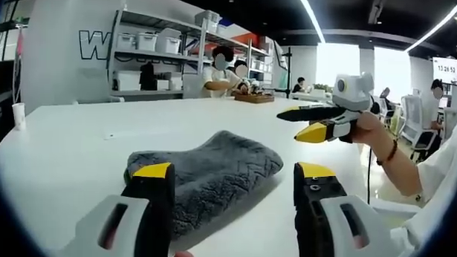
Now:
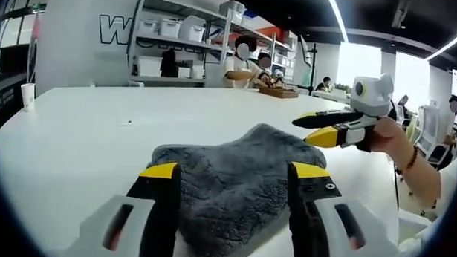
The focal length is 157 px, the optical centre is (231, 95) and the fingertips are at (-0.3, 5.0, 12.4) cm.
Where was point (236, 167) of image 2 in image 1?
[193, 168]
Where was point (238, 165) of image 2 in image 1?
[195, 166]
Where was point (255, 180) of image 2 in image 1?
[207, 178]
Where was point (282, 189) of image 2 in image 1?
[226, 184]
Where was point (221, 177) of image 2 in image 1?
[180, 176]
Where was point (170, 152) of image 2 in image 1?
[141, 157]
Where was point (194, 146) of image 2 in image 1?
[160, 152]
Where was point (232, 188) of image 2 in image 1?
[187, 184]
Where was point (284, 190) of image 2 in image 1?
[228, 184]
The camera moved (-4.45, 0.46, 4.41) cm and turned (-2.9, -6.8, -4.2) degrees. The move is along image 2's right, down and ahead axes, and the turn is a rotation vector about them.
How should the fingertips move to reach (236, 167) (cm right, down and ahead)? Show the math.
Same point in image 1: (193, 168)
Lens distortion: too large to triangulate
Depth ~ 17.9 cm
Right of the camera ~ 0.6 cm
Down from the camera ~ 8.8 cm
Offset = (right, down, depth) - fingertips = (0.6, 8.8, 17.9) - (-0.3, 5.0, 12.4) = (0.9, 3.8, 5.5) cm
Between the fingers? no
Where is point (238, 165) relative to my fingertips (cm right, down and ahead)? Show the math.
Same point in image 1: (195, 166)
Lens distortion: too large to triangulate
Depth ~ 18.6 cm
Right of the camera ~ 0.9 cm
Down from the camera ~ 8.9 cm
Offset = (right, down, depth) - fingertips = (0.9, 8.9, 18.6) - (-0.3, 5.0, 12.4) = (1.2, 3.9, 6.2) cm
Between the fingers? no
